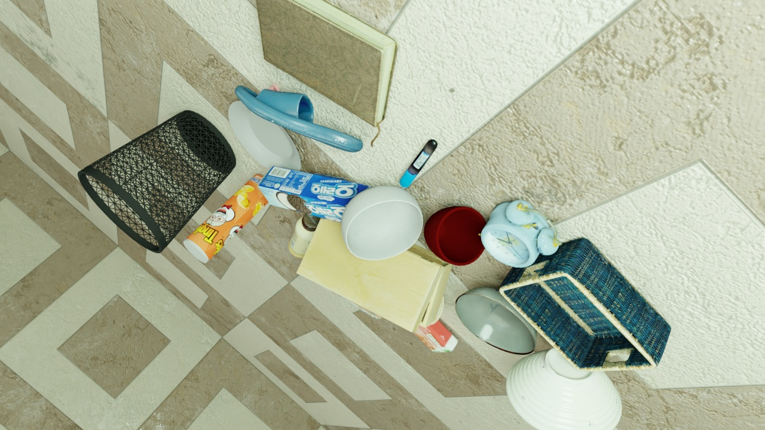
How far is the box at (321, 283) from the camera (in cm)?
125.3
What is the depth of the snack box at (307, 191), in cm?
99.3
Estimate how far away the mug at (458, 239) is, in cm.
83.9
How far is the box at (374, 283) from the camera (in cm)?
97.9
